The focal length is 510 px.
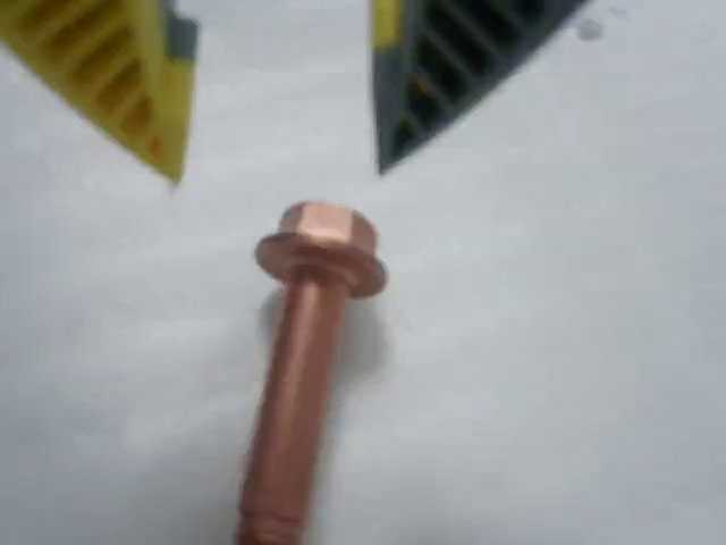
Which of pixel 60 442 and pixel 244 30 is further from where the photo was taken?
pixel 60 442

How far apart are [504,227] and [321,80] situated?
7.5 cm

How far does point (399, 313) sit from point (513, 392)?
52 mm

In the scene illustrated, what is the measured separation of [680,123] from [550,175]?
0.04 metres

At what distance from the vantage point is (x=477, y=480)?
204 millimetres

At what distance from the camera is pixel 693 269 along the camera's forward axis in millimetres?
169

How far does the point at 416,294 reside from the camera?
182 mm

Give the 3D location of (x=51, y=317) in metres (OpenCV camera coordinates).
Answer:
(-0.114, 0.020, 0.197)

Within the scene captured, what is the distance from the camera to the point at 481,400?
19.4 cm

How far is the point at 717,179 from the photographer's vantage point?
0.16 m

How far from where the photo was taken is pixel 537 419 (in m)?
0.19

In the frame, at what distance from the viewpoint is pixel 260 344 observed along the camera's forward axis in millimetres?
193

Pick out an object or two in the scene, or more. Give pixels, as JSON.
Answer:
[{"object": "copper bolt", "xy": [307, 376]}]

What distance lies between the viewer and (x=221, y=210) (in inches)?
6.93

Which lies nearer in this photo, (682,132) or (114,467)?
(682,132)

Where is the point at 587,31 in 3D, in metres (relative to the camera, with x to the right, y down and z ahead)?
(0.068, -0.067, 0.149)

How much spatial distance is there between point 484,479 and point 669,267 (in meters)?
0.10
